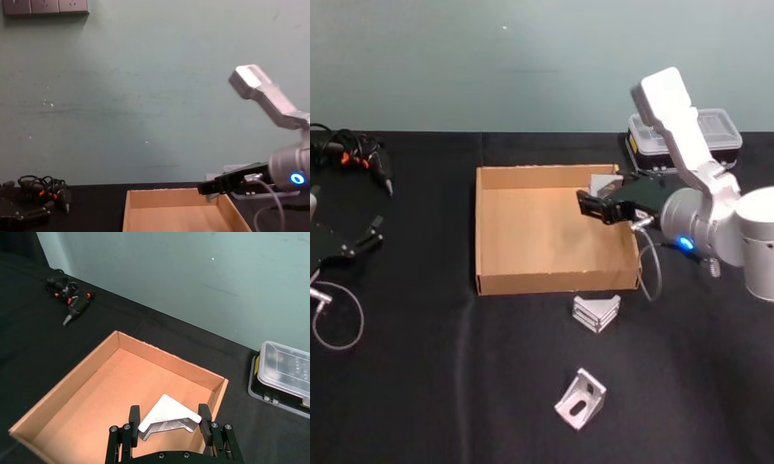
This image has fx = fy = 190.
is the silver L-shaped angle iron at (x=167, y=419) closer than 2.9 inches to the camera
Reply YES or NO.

NO.

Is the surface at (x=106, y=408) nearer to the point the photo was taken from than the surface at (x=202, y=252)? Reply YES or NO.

YES.

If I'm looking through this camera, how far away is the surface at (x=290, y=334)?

Approximately 23 inches.

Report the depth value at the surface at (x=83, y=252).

Approximately 33 inches.

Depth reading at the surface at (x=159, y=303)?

Approximately 32 inches.

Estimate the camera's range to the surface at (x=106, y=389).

Approximately 12 inches.

